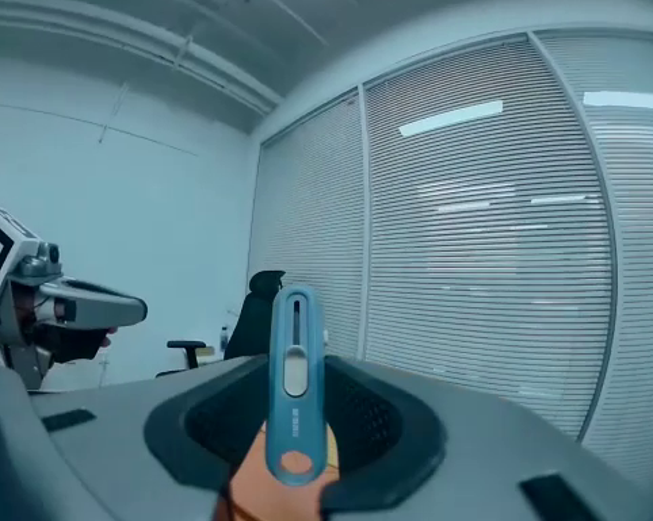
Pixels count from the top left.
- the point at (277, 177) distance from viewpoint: 1.6m.
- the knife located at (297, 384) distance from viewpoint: 0.1m.
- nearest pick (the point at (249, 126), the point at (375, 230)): The point at (375, 230).
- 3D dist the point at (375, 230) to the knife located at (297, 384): 1.0m.
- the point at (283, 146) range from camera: 1.6m.
